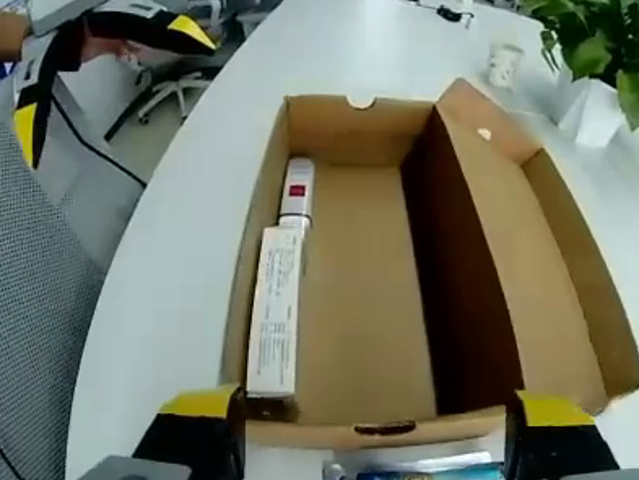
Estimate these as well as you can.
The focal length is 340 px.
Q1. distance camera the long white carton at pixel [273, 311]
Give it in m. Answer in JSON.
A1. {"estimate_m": 0.202}

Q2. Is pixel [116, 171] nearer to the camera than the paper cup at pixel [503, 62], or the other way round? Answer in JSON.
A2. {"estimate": "pixel [116, 171]"}

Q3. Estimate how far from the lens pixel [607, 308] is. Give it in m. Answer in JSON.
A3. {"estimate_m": 0.221}

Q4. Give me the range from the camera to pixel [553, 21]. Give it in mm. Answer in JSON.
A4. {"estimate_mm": 388}

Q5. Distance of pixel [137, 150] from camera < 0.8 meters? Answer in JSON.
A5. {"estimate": false}

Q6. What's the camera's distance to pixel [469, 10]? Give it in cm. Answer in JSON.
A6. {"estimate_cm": 103.5}

